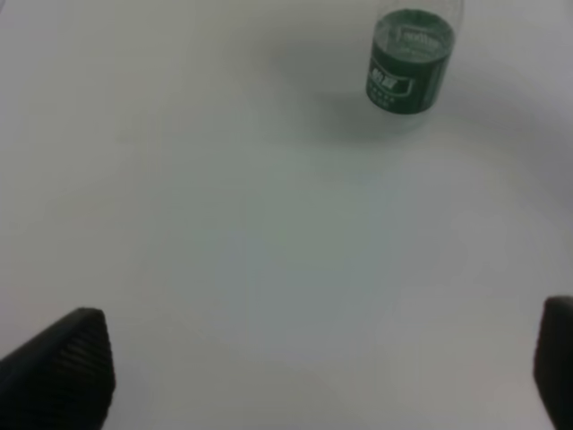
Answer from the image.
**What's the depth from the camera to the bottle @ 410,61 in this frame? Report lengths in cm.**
37.2

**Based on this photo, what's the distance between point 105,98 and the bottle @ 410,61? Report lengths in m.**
0.250

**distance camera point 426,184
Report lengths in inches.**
16.0

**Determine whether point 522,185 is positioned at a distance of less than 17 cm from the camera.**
no

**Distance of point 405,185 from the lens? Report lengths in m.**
0.405

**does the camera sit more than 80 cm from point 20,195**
no

